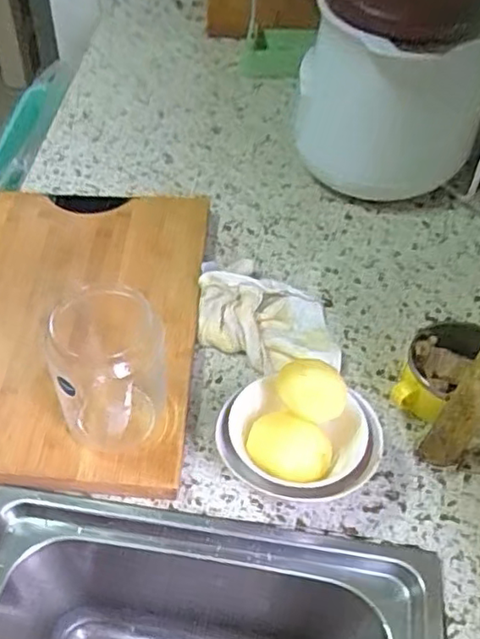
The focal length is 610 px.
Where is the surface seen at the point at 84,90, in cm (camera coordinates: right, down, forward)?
(-23.6, -31.9, 97.6)

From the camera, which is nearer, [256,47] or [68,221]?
[68,221]

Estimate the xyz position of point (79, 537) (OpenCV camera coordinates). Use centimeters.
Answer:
(-14.4, 19.7, 50.9)

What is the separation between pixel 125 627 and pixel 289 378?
356 mm

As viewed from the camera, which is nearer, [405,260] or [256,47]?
[405,260]

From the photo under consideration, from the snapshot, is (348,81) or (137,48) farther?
(137,48)

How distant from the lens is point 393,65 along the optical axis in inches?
27.02

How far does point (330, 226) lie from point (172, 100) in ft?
1.11

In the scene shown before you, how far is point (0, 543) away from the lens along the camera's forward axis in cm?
49.3

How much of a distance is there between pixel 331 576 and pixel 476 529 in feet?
0.43

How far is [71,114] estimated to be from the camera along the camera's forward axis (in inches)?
36.68

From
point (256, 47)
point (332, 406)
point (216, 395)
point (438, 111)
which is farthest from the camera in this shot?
point (256, 47)

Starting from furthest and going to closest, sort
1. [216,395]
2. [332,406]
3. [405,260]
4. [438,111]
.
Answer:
[405,260] → [438,111] → [216,395] → [332,406]

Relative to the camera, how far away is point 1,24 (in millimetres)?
2293

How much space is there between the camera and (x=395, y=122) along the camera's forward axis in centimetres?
71.8

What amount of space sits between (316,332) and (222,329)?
101 millimetres

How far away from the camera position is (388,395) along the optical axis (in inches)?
24.82

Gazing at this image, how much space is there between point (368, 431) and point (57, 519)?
28.2 cm

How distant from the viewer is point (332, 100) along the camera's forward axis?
769 millimetres

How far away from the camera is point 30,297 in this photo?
657 mm

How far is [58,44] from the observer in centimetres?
112.9

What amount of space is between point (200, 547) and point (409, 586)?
0.17 m

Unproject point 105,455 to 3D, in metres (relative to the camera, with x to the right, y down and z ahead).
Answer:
(-0.122, 0.124, 0.529)
